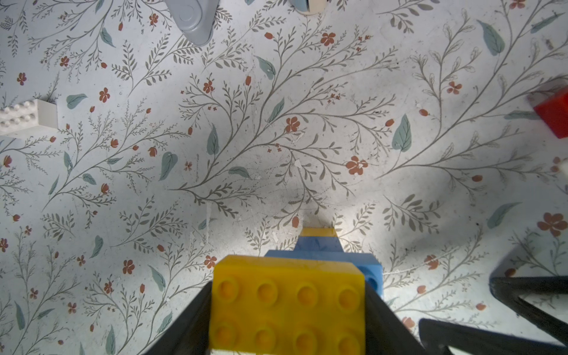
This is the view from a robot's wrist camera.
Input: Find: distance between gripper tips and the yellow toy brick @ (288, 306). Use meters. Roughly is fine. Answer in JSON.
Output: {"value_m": 0.02}
